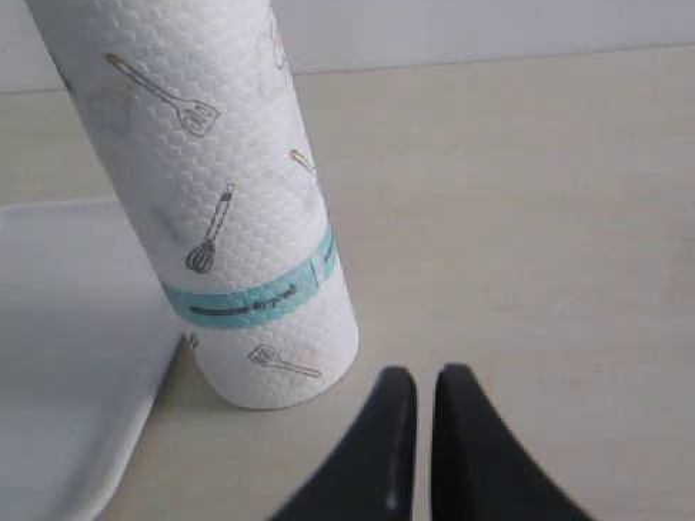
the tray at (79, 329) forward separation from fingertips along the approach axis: 10.3 inches
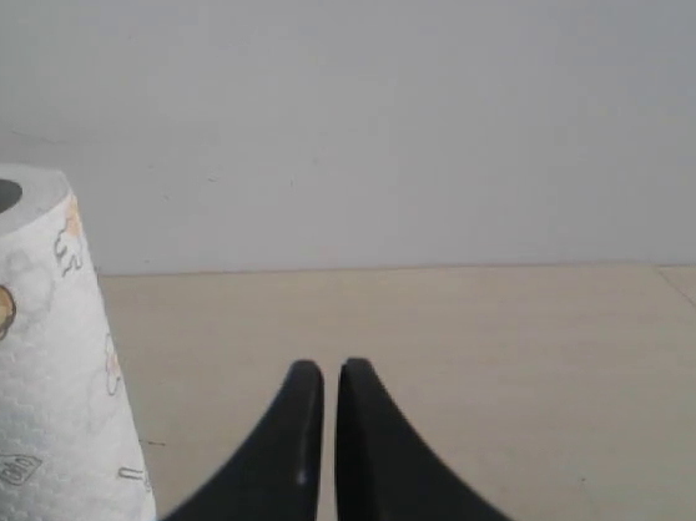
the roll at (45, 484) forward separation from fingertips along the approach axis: 3.0 inches
